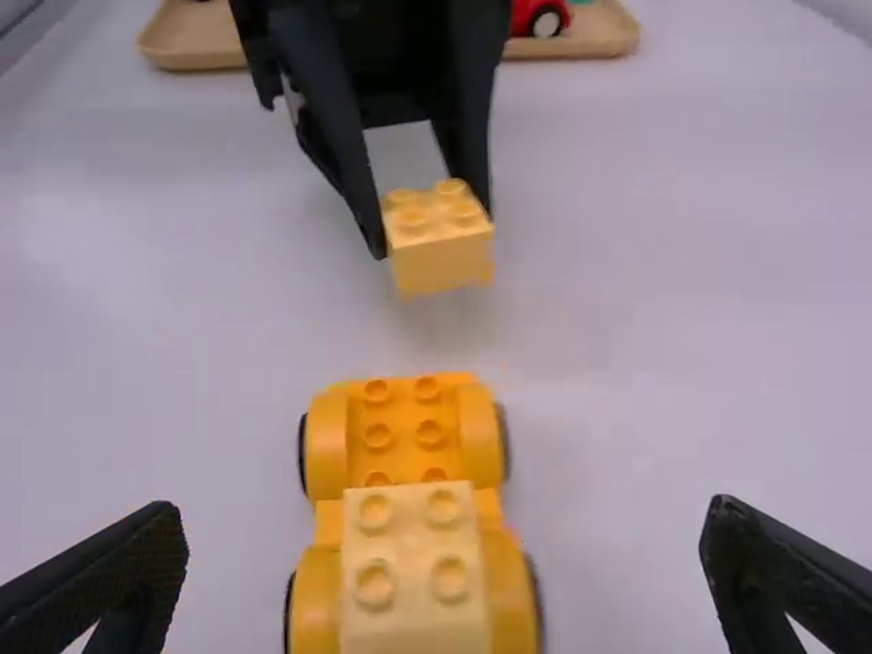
Query: If the red car slid a bit leftward in the camera's view, would the room between it and the gripper become smaller or larger?
Result: Smaller
Query: If a portrait-mode effect kept the foreground crisp and blurred the background, which of the studded yellow block near [438, 228] or the red car would end up sharper?
Result: The studded yellow block
Query: A time-of-flight sensor at the camera times light round trips. Which gives the shorter round trip: the red car or the studded yellow block near [438, 228]?
Result: The studded yellow block
